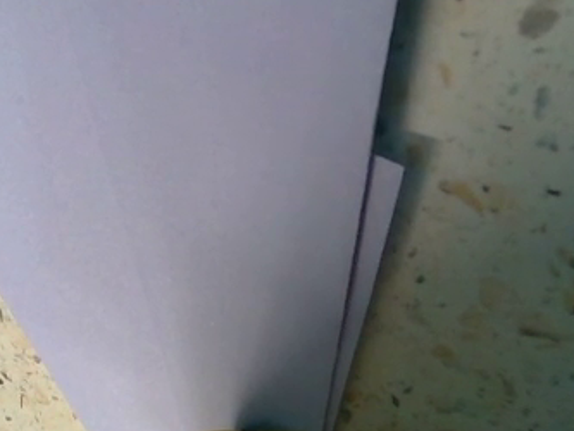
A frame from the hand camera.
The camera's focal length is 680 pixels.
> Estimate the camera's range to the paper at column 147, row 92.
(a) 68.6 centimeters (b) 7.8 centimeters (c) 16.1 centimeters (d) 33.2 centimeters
b
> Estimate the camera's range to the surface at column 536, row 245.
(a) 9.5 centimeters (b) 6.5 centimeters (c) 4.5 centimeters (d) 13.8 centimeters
b
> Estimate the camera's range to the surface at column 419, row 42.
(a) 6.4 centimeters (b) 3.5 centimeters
a
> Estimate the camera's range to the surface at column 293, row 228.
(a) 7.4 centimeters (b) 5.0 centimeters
a
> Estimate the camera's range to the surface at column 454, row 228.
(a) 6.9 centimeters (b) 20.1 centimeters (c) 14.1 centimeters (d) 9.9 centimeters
a
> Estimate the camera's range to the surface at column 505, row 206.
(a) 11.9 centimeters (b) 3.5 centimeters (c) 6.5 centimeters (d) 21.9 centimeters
c
